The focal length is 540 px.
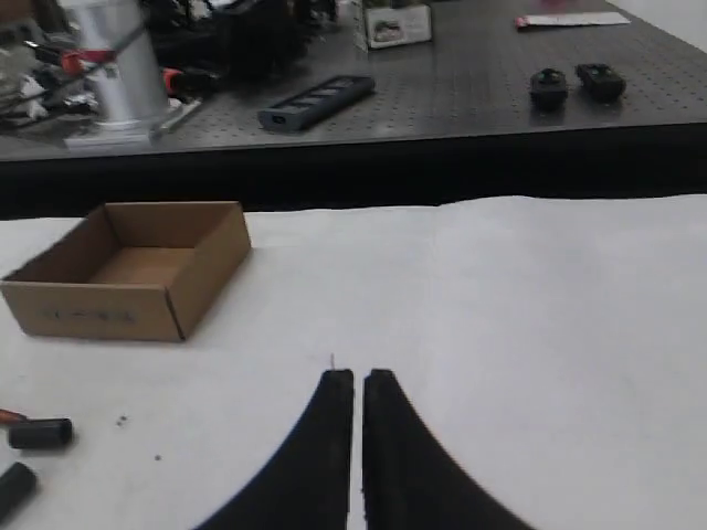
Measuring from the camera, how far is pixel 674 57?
2.893 feet

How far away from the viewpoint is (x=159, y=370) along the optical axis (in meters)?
0.382

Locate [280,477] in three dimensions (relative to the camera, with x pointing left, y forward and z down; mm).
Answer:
(11, 75, 33)

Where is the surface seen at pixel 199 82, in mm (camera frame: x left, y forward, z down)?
(272, 921, -269)

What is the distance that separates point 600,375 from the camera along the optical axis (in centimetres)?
32.9

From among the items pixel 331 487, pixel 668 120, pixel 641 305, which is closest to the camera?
pixel 331 487

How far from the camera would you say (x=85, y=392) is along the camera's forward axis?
1.213 feet

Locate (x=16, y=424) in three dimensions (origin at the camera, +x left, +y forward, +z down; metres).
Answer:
(0.212, 0.336, 0.114)

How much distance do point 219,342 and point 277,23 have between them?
2.612ft

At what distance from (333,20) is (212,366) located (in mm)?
1354

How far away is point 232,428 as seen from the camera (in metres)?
0.327

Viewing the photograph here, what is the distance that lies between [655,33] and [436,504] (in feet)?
3.941

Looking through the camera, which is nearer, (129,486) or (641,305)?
(129,486)

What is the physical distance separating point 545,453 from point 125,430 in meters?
0.248

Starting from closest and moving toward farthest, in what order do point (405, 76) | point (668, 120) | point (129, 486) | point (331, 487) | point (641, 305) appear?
1. point (331, 487)
2. point (129, 486)
3. point (641, 305)
4. point (668, 120)
5. point (405, 76)

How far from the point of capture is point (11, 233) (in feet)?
2.003

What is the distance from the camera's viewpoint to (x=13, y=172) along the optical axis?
2.379ft

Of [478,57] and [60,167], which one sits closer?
[60,167]

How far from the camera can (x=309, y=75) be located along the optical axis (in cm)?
100.2

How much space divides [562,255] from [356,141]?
310 mm

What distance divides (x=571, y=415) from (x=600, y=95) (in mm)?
556

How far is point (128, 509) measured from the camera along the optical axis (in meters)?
0.287

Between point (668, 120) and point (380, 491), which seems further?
point (668, 120)
